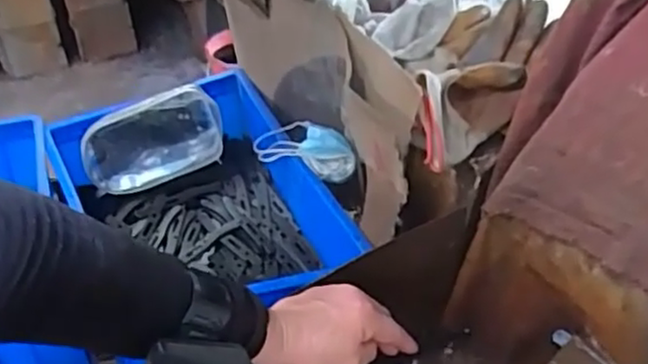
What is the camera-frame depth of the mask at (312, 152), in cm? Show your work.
Edges: (255, 139), (356, 170)
Real span across the line of sight ≈ 13.2 cm
Apparent span = √((356 − 255)² + (170 − 139)²) = 106 px
Focal length ≈ 680 px
Depth = focal length × real span ÷ apparent span = 680 × 13.2 ÷ 106 = 84.7 cm
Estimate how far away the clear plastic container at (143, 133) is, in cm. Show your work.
Edges: (85, 170), (221, 117)
Real span across the line of sight ≈ 21.0 cm
Apparent span = √((221 − 85)² + (170 − 117)²) = 146 px
Depth = focal length × real span ÷ apparent span = 680 × 21.0 ÷ 146 = 97.8 cm
